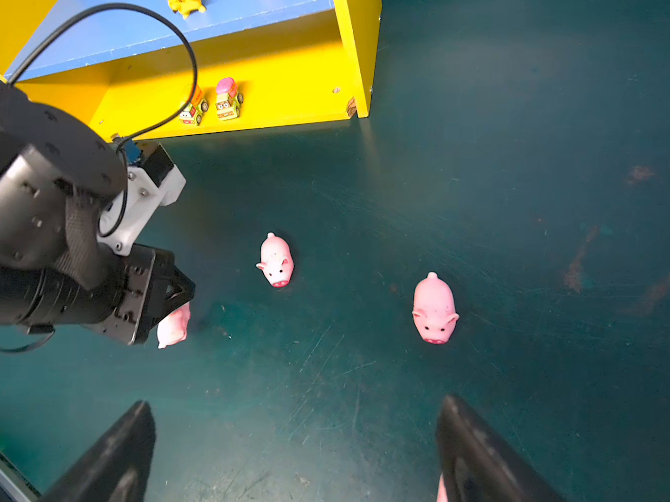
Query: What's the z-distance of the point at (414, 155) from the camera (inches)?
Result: 14.9 inches or so.
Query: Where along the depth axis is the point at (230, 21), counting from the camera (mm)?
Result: Roughly 320 millimeters.
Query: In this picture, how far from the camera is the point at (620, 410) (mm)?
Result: It's roughly 264 millimeters from the lens.
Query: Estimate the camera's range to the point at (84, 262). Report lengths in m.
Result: 0.177 meters from the camera.
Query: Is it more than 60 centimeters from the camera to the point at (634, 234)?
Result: no
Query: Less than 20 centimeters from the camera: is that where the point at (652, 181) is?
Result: no
